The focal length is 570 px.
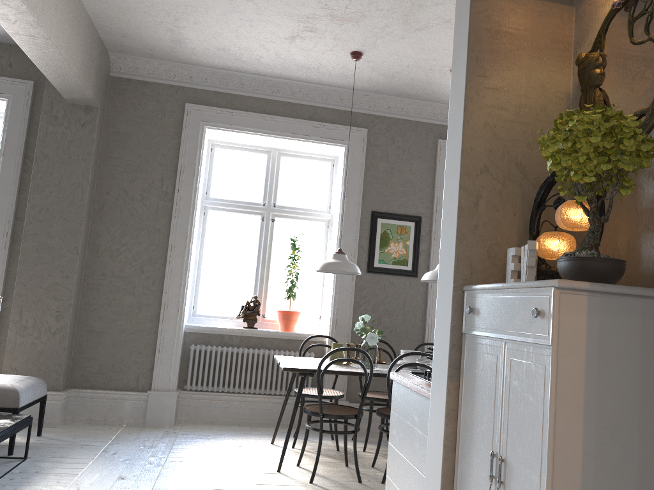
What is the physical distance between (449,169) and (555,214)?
1.69ft

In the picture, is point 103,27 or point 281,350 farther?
point 281,350

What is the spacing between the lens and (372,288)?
5539 millimetres

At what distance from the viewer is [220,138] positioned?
5.68 meters

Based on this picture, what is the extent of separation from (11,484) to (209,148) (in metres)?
3.44

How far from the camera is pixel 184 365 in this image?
534cm

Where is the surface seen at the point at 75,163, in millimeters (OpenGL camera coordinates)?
(-2404, 710, -4931)

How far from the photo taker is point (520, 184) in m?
2.24

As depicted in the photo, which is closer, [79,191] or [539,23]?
[539,23]

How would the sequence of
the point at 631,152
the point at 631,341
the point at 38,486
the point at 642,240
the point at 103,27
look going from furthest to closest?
1. the point at 103,27
2. the point at 38,486
3. the point at 642,240
4. the point at 631,152
5. the point at 631,341

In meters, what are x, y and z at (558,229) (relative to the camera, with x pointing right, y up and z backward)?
(0.82, 0.06, -2.25)

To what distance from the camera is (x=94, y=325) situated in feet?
16.5

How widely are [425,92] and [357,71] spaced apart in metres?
0.76

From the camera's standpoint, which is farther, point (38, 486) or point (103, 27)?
point (103, 27)

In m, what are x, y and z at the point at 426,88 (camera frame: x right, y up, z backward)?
(0.71, 1.48, -5.35)

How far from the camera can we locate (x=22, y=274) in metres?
4.77

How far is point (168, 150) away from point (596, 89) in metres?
4.13

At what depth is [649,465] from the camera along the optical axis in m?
1.52

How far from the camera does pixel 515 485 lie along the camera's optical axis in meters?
1.63

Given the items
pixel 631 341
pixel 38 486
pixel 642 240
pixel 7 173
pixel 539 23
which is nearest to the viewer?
pixel 631 341

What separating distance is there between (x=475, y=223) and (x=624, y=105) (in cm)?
66

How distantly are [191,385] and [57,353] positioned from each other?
3.92 feet

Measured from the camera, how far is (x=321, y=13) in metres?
4.14
